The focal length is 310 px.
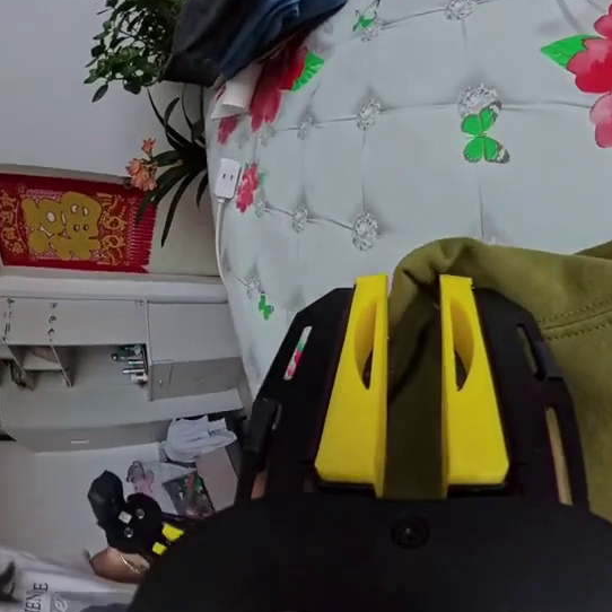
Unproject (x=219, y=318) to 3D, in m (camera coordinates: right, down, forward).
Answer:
(-0.563, 0.086, 2.058)

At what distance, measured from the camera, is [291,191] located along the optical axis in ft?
1.094

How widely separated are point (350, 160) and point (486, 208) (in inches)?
5.43

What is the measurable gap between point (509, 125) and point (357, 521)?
19.6cm

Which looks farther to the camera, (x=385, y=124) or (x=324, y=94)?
(x=324, y=94)

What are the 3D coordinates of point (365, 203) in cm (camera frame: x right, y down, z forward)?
(4.4, -8.0, 23.7)

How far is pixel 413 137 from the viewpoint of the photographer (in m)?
0.195

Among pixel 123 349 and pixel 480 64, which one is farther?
pixel 123 349

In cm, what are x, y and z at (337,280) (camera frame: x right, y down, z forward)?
(2.6, -2.1, 26.6)

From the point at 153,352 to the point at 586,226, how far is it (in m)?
1.988

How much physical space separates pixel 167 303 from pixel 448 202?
1962 mm

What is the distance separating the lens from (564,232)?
4.54 inches

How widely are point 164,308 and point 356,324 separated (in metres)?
1.989

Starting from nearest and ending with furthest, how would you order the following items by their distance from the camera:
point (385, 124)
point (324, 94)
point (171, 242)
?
1. point (385, 124)
2. point (324, 94)
3. point (171, 242)

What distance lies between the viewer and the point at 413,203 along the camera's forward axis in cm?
19.7

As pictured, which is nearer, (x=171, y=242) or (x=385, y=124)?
(x=385, y=124)

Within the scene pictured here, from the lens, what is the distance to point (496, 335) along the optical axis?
7.7 cm

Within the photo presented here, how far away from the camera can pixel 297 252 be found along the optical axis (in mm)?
319

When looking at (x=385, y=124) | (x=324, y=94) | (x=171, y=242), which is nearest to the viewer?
(x=385, y=124)

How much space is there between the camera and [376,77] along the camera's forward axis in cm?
22.6

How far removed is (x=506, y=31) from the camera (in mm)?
126

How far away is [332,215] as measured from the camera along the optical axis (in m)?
0.272

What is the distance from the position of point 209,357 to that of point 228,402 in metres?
0.599
